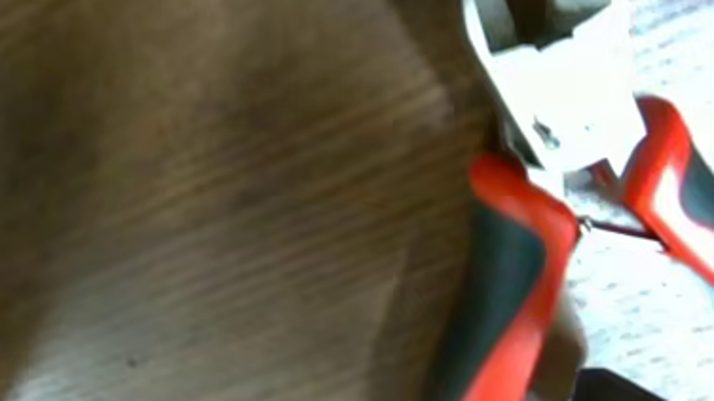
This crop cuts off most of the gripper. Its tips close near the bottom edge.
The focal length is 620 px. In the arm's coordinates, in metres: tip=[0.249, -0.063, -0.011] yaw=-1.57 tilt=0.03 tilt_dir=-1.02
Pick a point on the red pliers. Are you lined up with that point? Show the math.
Red pliers: pixel (578, 122)
Going straight down, the gripper lands at: (264, 385)
Error right in the image ≈ 0.035 m
Error up in the image ≈ 0.048 m
Image right, in the arm's axes = (cos(yaw), sin(yaw)) = (cos(-1.57), sin(-1.57)) = (0.001, -1.000)
Image up, in the arm's axes = (-sin(yaw), cos(yaw)) = (1.000, 0.001)
Move = error right · image right + error up · image up = 0.035 · (0.001, -1.000) + 0.048 · (1.000, 0.001) = (0.048, -0.035) m
Target = tip + move = (0.249, -0.063) + (0.048, -0.035) = (0.297, -0.098) m
Distance to move = √(0.048² + (-0.035)²) = 0.059 m
Lined up (within 0.02 m)? 0.059 ≥ 0.02, so no
